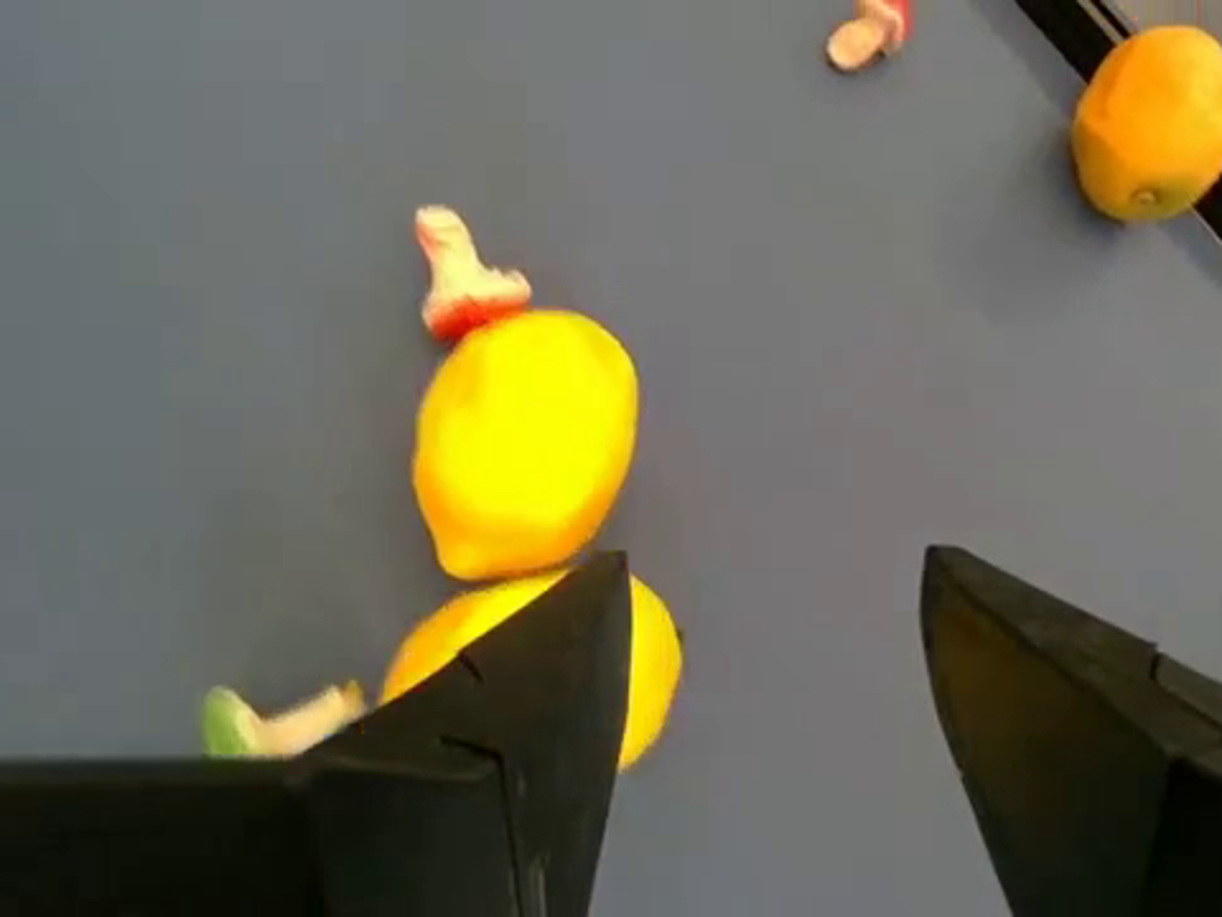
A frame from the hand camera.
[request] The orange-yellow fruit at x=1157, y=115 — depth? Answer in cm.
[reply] approx. 28.9 centimeters
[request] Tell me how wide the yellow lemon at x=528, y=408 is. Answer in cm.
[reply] approx. 5.0 centimeters
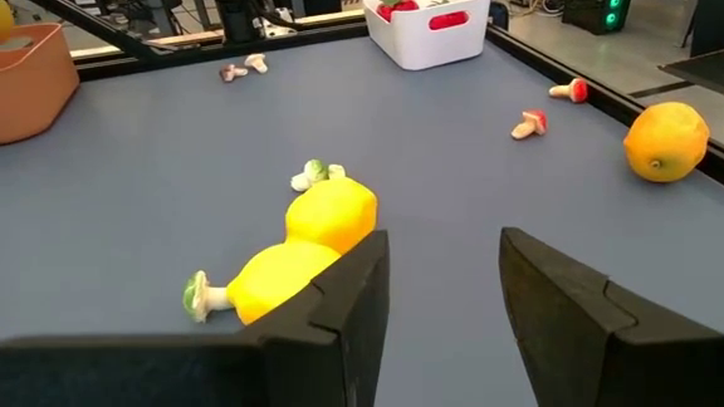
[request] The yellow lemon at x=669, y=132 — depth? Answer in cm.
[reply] approx. 30.3 centimeters
